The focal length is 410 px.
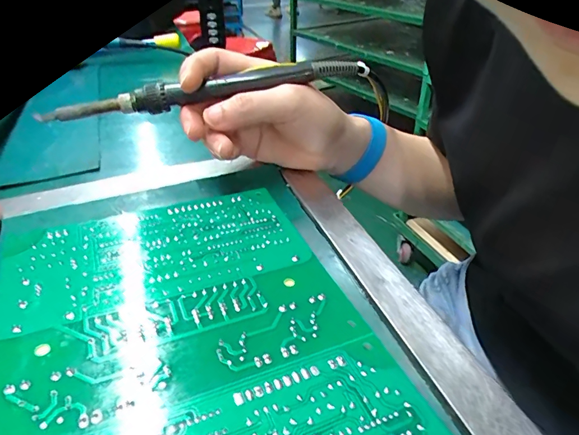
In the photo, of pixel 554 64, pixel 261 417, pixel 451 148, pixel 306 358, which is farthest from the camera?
pixel 451 148

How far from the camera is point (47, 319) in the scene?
179 millimetres

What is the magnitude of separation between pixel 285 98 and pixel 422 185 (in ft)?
0.556

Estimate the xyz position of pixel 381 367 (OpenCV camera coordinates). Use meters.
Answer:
(0.037, 0.061, 0.167)

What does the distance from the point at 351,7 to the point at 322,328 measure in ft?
5.096

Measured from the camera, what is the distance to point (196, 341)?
0.175m

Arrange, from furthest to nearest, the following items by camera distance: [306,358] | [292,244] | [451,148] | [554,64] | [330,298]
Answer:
[451,148] > [292,244] > [330,298] > [306,358] > [554,64]

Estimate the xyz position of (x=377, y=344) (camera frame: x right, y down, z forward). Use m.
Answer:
(0.038, 0.054, 0.176)

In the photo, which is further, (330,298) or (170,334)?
(330,298)

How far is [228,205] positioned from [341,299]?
0.100 metres

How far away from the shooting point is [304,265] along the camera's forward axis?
0.218 meters

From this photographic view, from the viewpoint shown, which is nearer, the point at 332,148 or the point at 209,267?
the point at 209,267

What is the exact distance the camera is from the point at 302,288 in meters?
0.204

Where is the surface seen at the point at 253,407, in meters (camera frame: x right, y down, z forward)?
(-0.013, 0.070, 0.152)

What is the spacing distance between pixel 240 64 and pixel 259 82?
0.064 ft

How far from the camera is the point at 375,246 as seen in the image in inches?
9.98

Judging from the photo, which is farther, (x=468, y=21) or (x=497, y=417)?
(x=468, y=21)

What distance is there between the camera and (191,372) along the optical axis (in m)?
0.163

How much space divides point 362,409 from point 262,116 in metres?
0.188

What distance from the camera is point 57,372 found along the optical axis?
15.8cm

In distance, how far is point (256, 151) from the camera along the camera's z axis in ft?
1.079

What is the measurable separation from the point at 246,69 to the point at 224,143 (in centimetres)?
6.0

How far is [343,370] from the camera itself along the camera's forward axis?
16.6 centimetres
